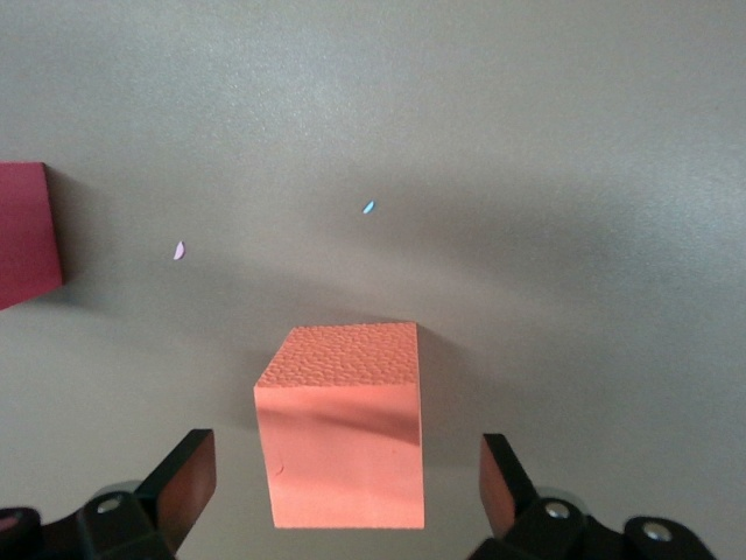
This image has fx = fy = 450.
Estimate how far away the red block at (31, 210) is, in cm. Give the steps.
True size ≈ 6.0 cm
Edge pixels: (31, 162), (31, 299)
Size in the image = 299 - 162 = 137 px
Distance = focal length * true size / size in the image = 450 * 6.0 / 137 = 19.7 cm
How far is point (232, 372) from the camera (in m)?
0.226
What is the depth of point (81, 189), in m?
0.205
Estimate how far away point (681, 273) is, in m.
0.197
